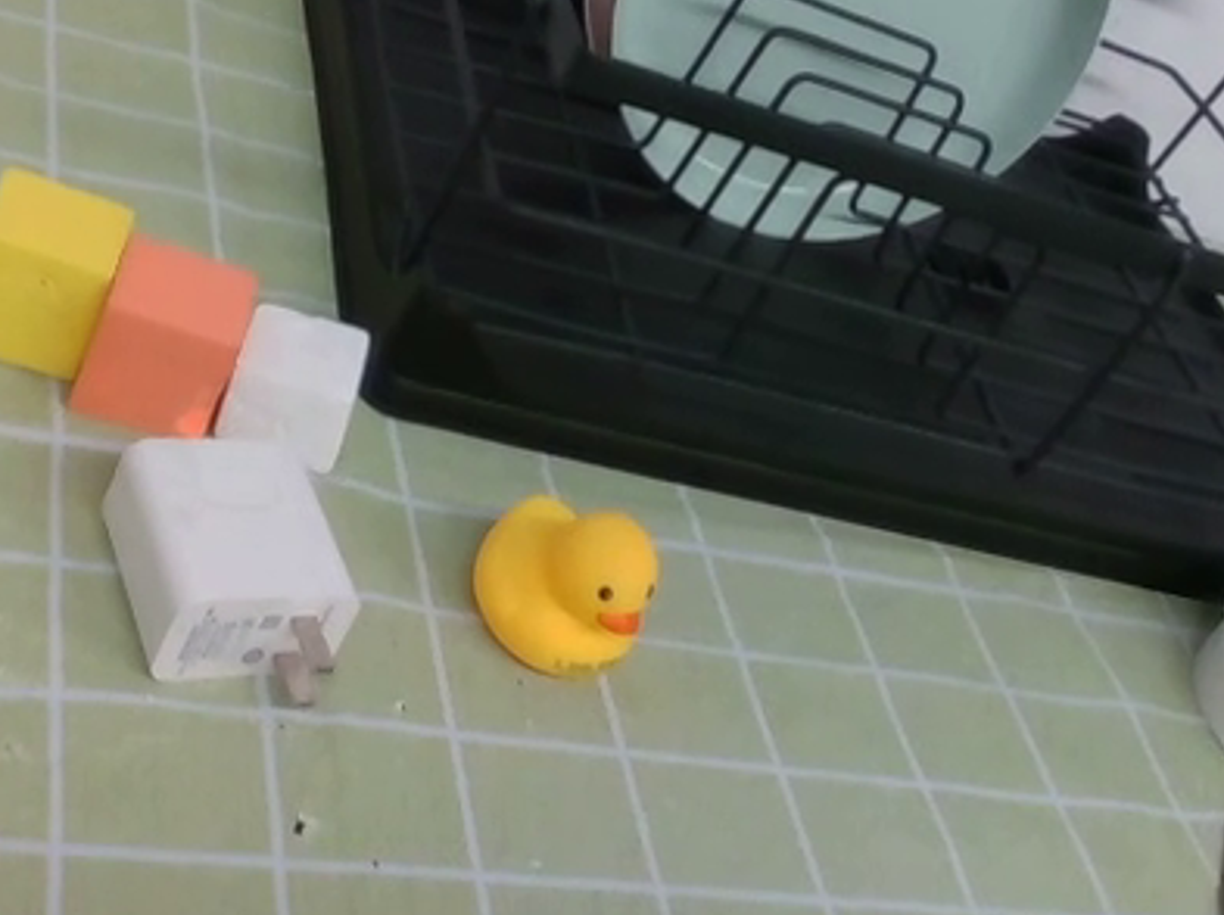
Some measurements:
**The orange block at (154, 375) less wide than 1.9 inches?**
yep

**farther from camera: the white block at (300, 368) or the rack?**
The rack sits farther back.

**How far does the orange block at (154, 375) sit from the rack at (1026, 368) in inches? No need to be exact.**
They're about 15 inches apart.

